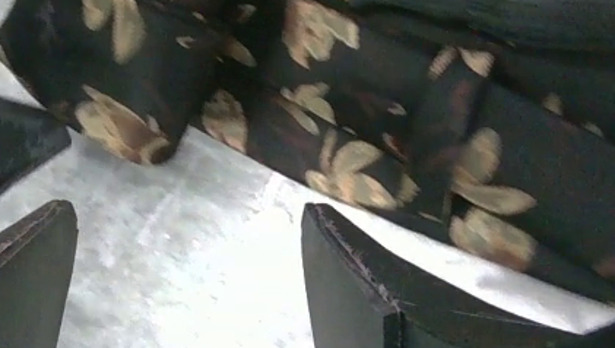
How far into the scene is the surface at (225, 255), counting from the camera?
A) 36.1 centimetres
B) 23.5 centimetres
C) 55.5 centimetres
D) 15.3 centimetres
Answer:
B)
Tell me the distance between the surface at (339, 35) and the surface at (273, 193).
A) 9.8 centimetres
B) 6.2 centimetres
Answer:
B)
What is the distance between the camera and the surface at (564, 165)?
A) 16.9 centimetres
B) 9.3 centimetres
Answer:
A)
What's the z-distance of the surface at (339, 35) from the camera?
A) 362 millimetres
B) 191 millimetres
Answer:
B)
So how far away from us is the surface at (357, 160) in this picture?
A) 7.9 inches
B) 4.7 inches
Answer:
A)
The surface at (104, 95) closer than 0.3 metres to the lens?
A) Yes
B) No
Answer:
A)
